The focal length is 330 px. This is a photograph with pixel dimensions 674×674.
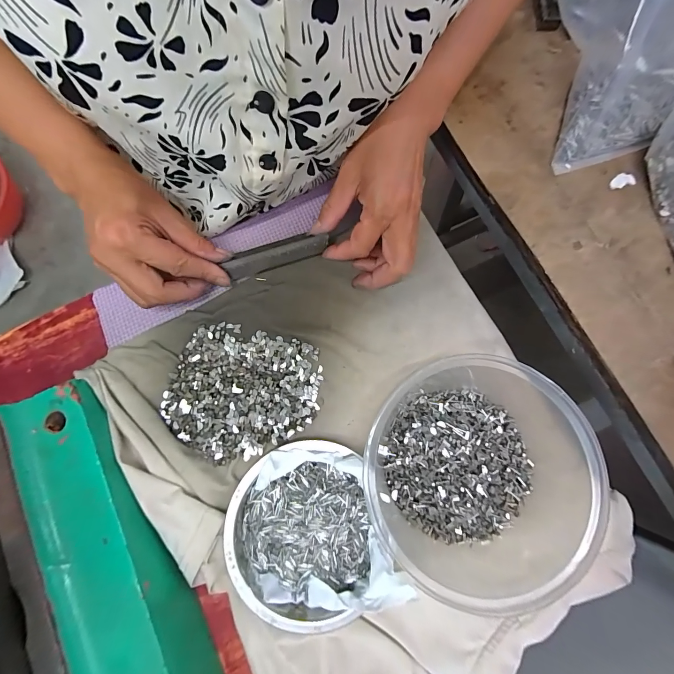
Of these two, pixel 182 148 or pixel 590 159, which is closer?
pixel 182 148

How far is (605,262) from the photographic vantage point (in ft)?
0.864

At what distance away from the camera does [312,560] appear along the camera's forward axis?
9.77 inches

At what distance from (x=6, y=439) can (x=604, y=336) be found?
433 mm

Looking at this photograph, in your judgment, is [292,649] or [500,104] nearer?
[292,649]

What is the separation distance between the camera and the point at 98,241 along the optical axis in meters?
0.234

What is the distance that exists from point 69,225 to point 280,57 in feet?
4.482

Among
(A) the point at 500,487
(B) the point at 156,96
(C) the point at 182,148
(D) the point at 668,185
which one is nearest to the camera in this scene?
(B) the point at 156,96

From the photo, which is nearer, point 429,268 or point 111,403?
point 111,403

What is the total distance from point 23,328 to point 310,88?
1.067 feet

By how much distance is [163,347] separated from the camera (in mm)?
285

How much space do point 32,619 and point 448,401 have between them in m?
0.301

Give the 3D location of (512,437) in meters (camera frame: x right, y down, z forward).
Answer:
(0.130, 0.074, 0.245)

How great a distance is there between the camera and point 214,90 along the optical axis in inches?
7.26

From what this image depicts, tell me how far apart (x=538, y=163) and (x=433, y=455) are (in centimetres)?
26.0

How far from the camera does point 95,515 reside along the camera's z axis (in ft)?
0.724

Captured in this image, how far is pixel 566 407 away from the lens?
20.2cm

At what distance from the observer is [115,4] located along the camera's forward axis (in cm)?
14.9

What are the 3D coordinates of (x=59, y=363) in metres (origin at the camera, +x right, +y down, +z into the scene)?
(-0.250, 0.023, 0.298)

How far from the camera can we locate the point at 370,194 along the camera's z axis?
0.776 ft

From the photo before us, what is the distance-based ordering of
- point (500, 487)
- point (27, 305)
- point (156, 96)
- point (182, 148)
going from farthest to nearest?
1. point (27, 305)
2. point (500, 487)
3. point (182, 148)
4. point (156, 96)

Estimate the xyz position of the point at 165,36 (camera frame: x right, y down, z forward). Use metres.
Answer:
(-0.083, -0.145, 0.160)

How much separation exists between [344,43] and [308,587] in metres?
0.344
